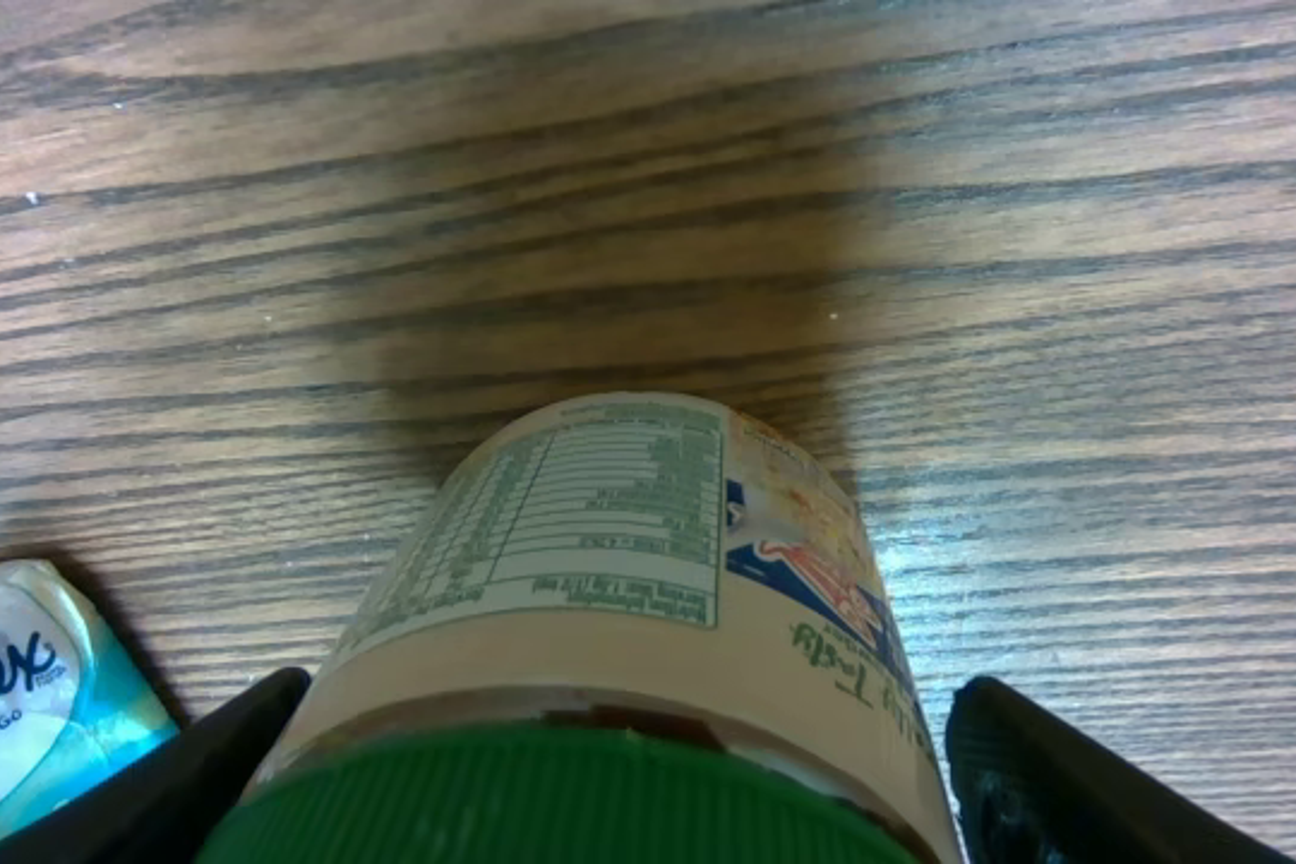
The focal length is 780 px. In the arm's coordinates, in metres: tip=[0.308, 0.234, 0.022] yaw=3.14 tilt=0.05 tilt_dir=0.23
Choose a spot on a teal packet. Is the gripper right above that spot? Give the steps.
Teal packet: at (32, 716)
Spot straight below the gripper: (666, 570)
Error right in the picture ≈ -0.095 m
Error up in the picture ≈ -0.017 m
Picture right, in the arm's axes = (cos(yaw), sin(yaw)) = (cos(3.14), sin(3.14)) = (-1.000, 0.002)
Picture up, in the arm's axes = (-sin(yaw), cos(yaw)) = (-0.002, -1.000)
Move = error right * picture right + error up * picture up = -0.095 * (-1.000, 0.002) + (-0.017) * (-0.002, -1.000) = (0.095, 0.017) m
New position = tip + move = (0.308, 0.234) + (0.095, 0.017) = (0.403, 0.251) m
Length of the move = sqrt(0.095^2 + 0.017^2) = 0.097 m
Lined up (within 0.02 m)? 0.097 >= 0.02, so no
